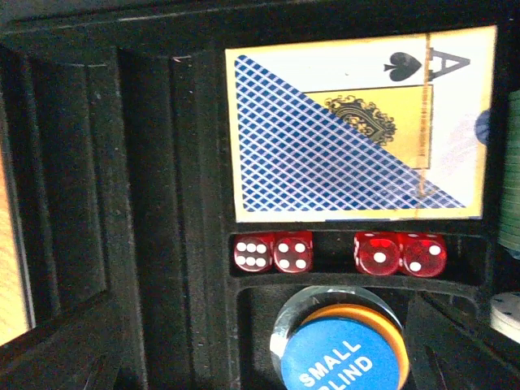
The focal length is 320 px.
Is the gripper located left or right of the orange disc located at [363, 314] in the camera view? left
For the gripper to distance itself from the blue disc located at [335, 353], does it need to move left or right? left
Would 1 cm of travel straight ahead put the fingertips further forward than the blue disc located at [335, 353]? True or false? false
If the gripper has to get away from the blue disc located at [335, 353], which way should it move vertically in the image, down or up? up
down or up in the image to keep the gripper away from the orange disc located at [363, 314]? up
